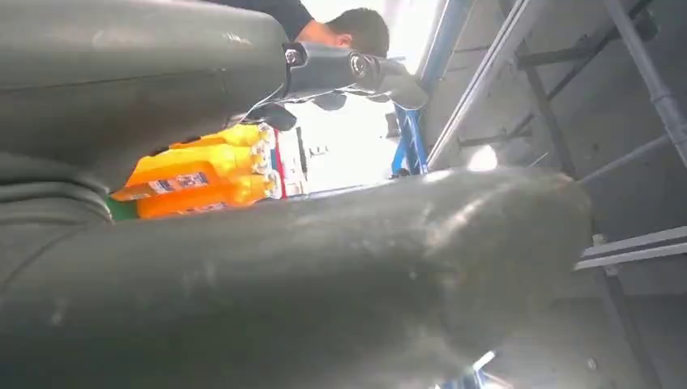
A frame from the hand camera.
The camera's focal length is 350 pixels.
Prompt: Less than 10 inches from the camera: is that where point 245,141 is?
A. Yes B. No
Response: B.

